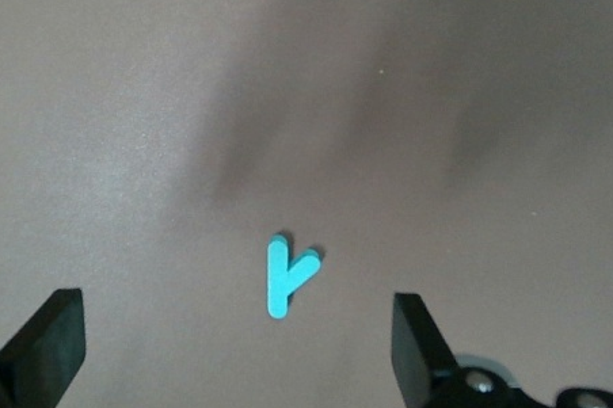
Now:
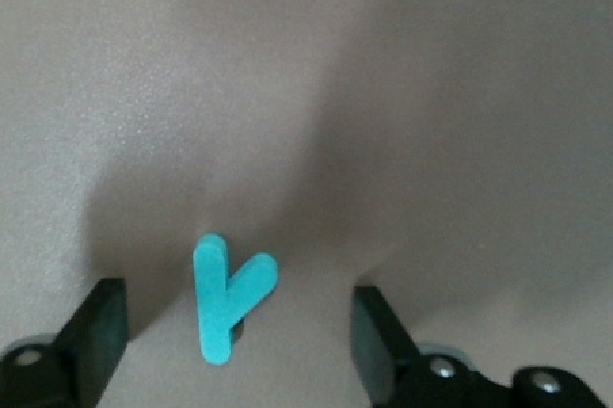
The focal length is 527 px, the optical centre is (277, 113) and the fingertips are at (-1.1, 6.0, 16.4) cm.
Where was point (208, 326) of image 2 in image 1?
[274, 294]
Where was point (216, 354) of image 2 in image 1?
[277, 312]
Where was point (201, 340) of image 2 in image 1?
[269, 303]
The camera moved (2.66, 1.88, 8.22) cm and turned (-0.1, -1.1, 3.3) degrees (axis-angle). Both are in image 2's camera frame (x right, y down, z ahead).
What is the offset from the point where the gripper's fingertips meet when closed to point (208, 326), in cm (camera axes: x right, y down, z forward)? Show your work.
In image 1: (274, 294)
Lens distortion: small
Without the rotation = (274, 294) rotated by (0.1, 1.1, -3.3) degrees = (295, 293)
Disparity in x = 295 − 208 = 87 px
Pixels from centre = 295 − 277 = 18 px
Depth = (focal length × move right − pixels from centre × move ahead) ÷ disparity = (527 × 2.66 − 18 × 8.22) ÷ 87 = (1401.82 − 147.96) ÷ 87 = 1253.86 ÷ 87 = 14.4 cm
Right of the camera = (x − centre x) × depth ÷ focal length = (208 − 277) × 14.4 ÷ 527 = -1.9 cm
Down from the camera = (y − centre y) × depth ÷ focal length = (326 − 113) × 14.4 ÷ 527 = 5.8 cm
From the fingertips = (right, down, depth) − fingertips = (-1.9, 5.8, 14.4) − (-1.1, 6.0, 16.4) = (-0.8, -0.2, -2.0) cm
Between the fingers? yes
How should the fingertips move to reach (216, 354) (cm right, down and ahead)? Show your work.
In image 1: (277, 312)
Lens distortion: small
Without the rotation = (277, 312) rotated by (0.1, 1.1, -3.3) degrees = (299, 310)
Disparity in x = 299 − 216 = 83 px
Pixels from centre = 299 − 277 = 22 px
Depth = (focal length × move right − pixels from centre × move ahead) ÷ disparity = (527 × 2.66 − 22 × 8.22) ÷ 83 = (1401.82 − 180.84) ÷ 83 = 1220.98 ÷ 83 = 14.7 cm
Right of the camera = (x − centre x) × depth ÷ focal length = (216 − 277) × 14.7 ÷ 527 = -1.7 cm
Down from the camera = (y − centre y) × depth ÷ focal length = (354 − 113) × 14.7 ÷ 527 = 6.7 cm
From the fingertips = (right, down, depth) − fingertips = (-1.7, 6.7, 14.7) − (-1.1, 6.0, 16.4) = (-0.6, 0.7, -1.7) cm
Between the fingers? yes
